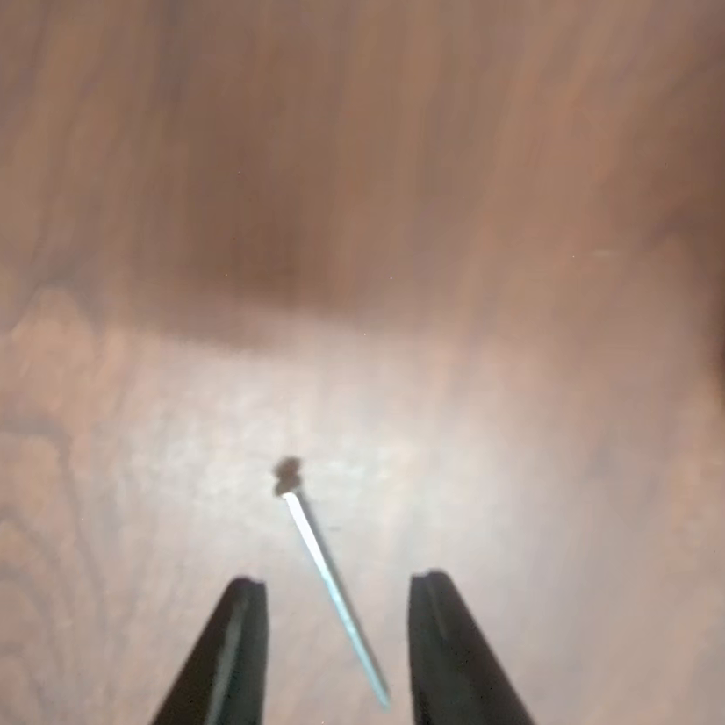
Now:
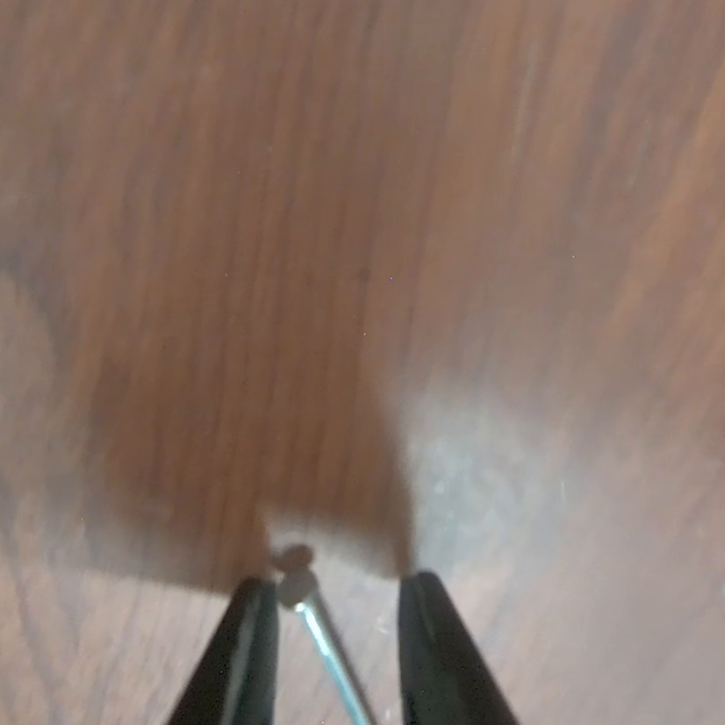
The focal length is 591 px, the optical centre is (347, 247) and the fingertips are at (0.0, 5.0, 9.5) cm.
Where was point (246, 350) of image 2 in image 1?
[218, 326]
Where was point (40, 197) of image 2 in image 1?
[83, 235]
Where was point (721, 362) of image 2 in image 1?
[545, 316]
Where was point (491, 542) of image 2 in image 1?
[403, 459]
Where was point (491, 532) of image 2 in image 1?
[403, 451]
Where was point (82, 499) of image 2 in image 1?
[115, 438]
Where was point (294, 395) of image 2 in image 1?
[253, 355]
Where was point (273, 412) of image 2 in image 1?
[240, 367]
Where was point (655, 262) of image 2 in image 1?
[485, 249]
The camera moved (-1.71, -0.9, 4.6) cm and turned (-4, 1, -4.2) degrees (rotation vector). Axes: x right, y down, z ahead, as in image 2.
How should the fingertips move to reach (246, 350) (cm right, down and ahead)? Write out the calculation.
In image 1: (218, 326)
Lens distortion: small
Corrected for the turn = (218, 326) rotated by (4, -1, 4.2) degrees = (204, 275)
Shift in y = 275 - 350 = -75 px
Pixels from centre = 275 - 247 = 28 px
Depth = (focal length * move down - pixels from centre * move ahead) / shift = (591 * (-0.9) - 28 * 4.6) / (-75) = (-531.9 - 128.8) / (-75) = -660.7 / (-75) = 8.8 cm
Right of the camera = (x - centre x) * depth / focal length = (246 - 347) * 8.8 / 591 = -1.5 cm
Down from the camera = (y - centre y) * depth / focal length = (350 - 247) * 8.8 / 591 = 1.5 cm
Offset = (right, down, depth) - fingertips = (-1.5, 1.5, 8.8) - (0.0, 5.0, 9.5) = (-1.5, -3.5, -0.7) cm
If I closed now, would that point be between the fingertips? no
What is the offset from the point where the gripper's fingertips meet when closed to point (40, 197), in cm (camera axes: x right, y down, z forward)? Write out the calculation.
In image 1: (83, 235)
Lens distortion: small
Corrected for the turn = (83, 235) rotated by (4, -1, 4.2) degrees = (72, 173)
Shift in x = 72 - 40 = 32 px
Pixels from centre = 72 - 347 = -275 px
Depth = (focal length * move right - pixels from centre * move ahead) / shift = (591 * (-1.71) - (-275) * 4.6) / 32 = (-1010.61 - (-1265)) / 32 = 254.39 / 32 = 7.9 cm
Right of the camera = (x - centre x) * depth / focal length = (40 - 347) * 7.9 / 591 = -4.1 cm
Down from the camera = (y - centre y) * depth / focal length = (197 - 247) * 7.9 / 591 = -0.7 cm
Offset = (right, down, depth) - fingertips = (-4.1, -0.7, 7.9) - (0.0, 5.0, 9.5) = (-4.1, -5.7, -1.6) cm
If I closed now, would that point be between the fingertips? no
